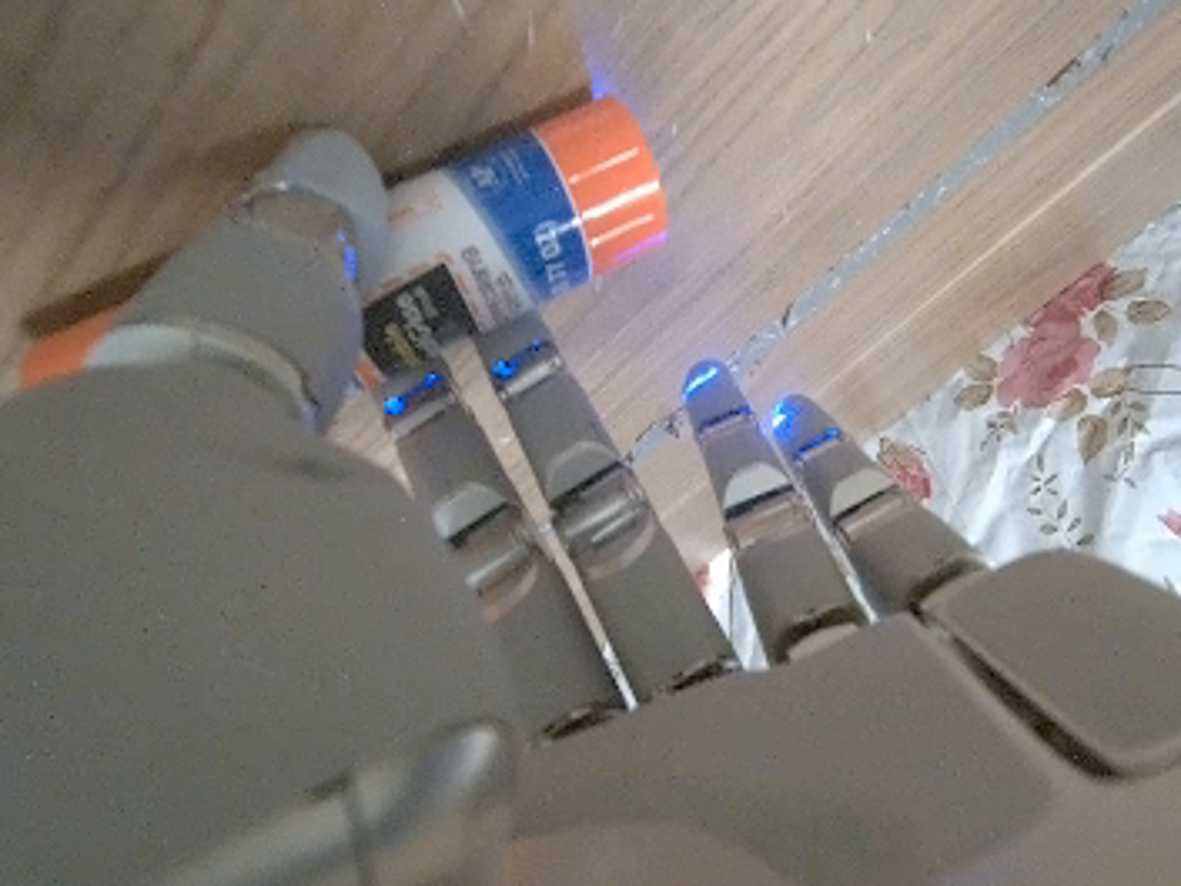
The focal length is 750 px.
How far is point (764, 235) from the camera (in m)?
0.220
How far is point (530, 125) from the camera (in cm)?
13.9
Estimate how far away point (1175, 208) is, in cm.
45.6
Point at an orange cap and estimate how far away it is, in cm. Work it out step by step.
Location: (590, 135)
Endpoints: (573, 198), (654, 164)
Apparent span = sqrt((654 - 573)^2 + (198 - 164)^2) = 88 px
Actual span ≈ 1.6 cm
Distance from the camera = focal length * actual span / apparent span = 750 * 1.6 / 88 = 13.6 cm
